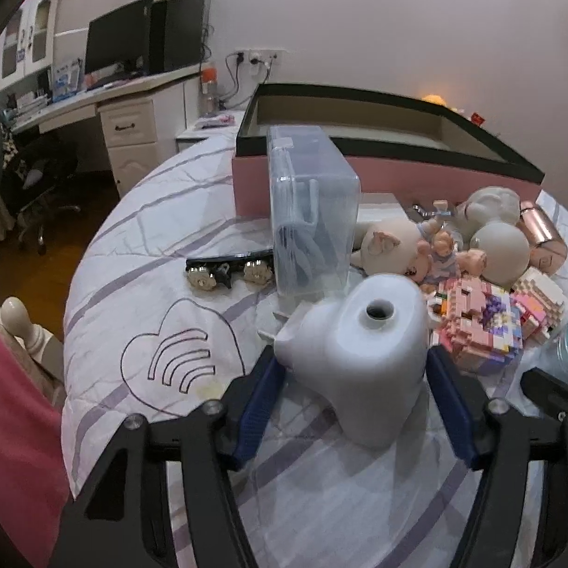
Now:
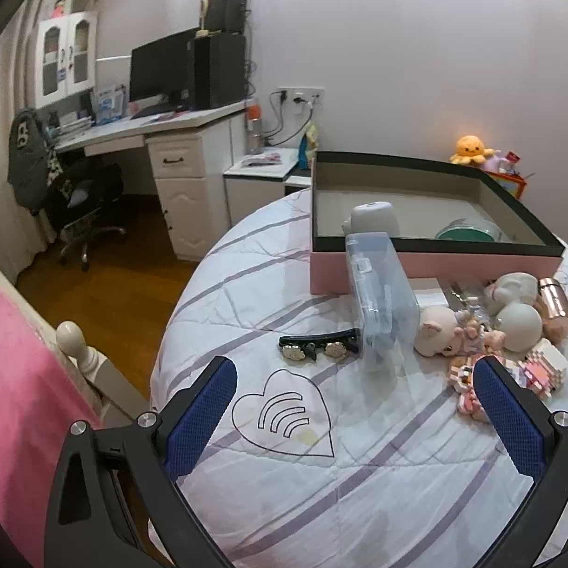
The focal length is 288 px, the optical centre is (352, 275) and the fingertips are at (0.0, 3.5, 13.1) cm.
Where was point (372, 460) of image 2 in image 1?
[305, 429]
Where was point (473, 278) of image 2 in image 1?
[440, 197]
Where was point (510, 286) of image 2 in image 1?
[487, 201]
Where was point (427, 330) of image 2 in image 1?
[379, 243]
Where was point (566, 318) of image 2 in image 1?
[558, 242]
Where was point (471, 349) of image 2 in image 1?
[443, 274]
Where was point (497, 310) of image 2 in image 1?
[472, 232]
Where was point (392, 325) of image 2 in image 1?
[318, 217]
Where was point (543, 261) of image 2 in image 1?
[522, 185]
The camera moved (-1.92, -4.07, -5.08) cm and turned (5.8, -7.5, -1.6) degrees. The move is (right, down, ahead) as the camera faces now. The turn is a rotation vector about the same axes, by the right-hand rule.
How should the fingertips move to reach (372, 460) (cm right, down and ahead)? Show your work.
Same point in image 1: (305, 429)
Lens distortion: too large to triangulate
Depth by eye ~ 14.5 cm
Right of the camera ~ 1.2 cm
Down from the camera ~ 10.9 cm
Offset = (right, down, depth) - fingertips = (1.2, 10.9, 14.5) - (0.0, 3.5, 13.1) = (1.2, 7.4, 1.4) cm
If I closed now, would that point be between the fingertips? no
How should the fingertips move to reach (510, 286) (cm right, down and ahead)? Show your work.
Same point in image 1: (487, 201)
Lens distortion: too large to triangulate
Depth by eye ~ 22.7 cm
Right of the camera ~ 13.9 cm
Down from the camera ~ 0.9 cm
Offset = (right, down, depth) - fingertips = (13.9, 0.9, 22.7) - (0.0, 3.5, 13.1) = (13.9, -2.6, 9.6) cm
If I closed now, would that point be between the fingertips? no
